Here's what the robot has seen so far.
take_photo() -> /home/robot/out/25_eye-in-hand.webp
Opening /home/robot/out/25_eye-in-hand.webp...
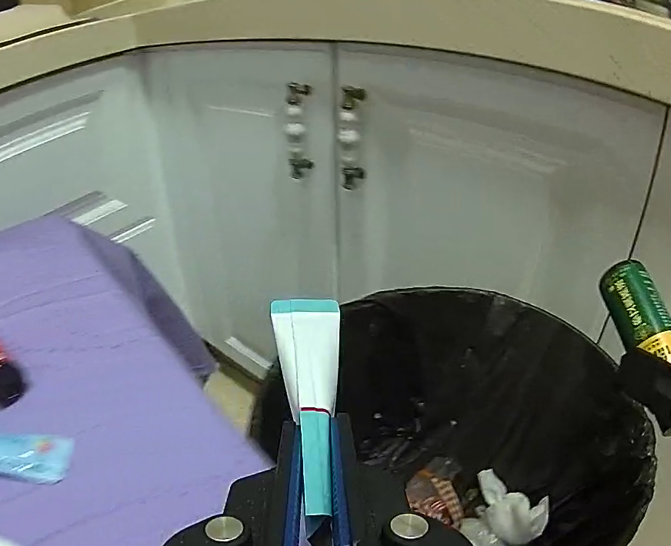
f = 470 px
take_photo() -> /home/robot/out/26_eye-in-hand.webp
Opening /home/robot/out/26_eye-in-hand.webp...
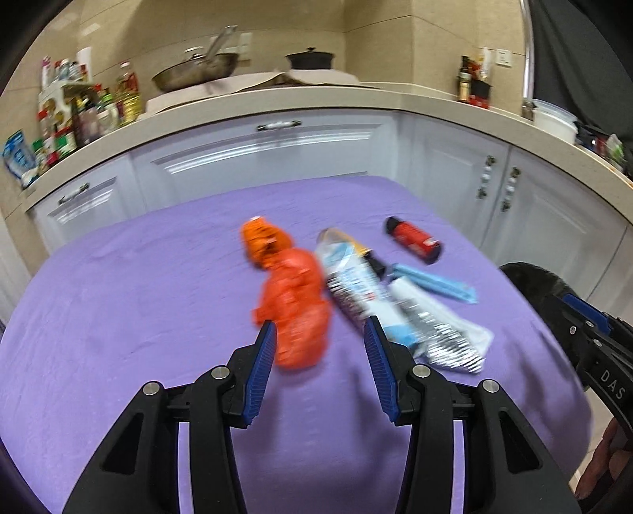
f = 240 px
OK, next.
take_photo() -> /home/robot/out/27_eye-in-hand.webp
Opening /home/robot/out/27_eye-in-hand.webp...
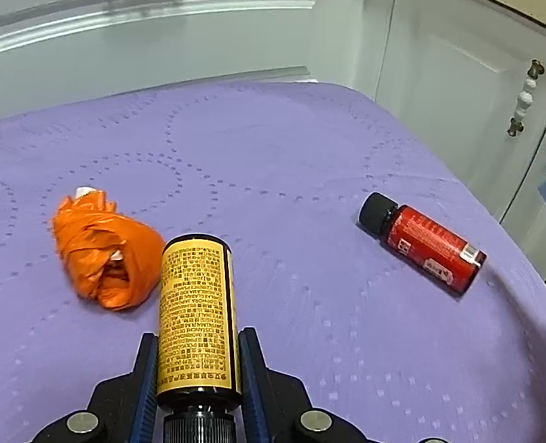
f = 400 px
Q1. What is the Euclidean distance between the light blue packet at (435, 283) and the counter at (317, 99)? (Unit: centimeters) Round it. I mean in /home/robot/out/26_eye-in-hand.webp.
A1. roughly 58 centimetres

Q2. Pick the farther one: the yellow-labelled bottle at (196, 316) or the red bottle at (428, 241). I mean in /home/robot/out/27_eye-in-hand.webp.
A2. the red bottle

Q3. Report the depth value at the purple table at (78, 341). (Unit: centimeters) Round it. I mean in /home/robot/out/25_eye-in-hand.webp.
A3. roughly 23 centimetres

